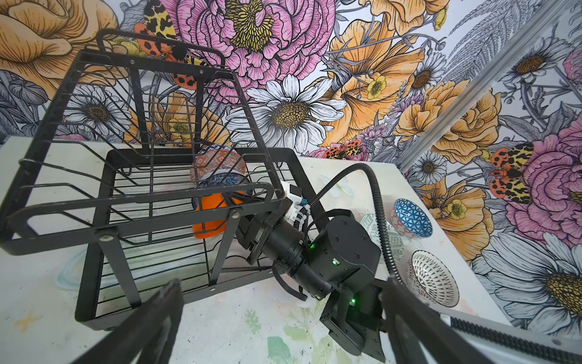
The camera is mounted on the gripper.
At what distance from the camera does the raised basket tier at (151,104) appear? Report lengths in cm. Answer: 46.4 centimetres
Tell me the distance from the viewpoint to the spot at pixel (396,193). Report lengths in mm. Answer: 718 millimetres
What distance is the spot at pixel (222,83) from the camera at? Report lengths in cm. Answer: 46.9 centimetres
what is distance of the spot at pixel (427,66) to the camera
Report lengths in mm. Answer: 572 millimetres
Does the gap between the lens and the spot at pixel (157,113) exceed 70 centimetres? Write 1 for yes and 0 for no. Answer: 0
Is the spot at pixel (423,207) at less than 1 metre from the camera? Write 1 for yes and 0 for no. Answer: 1
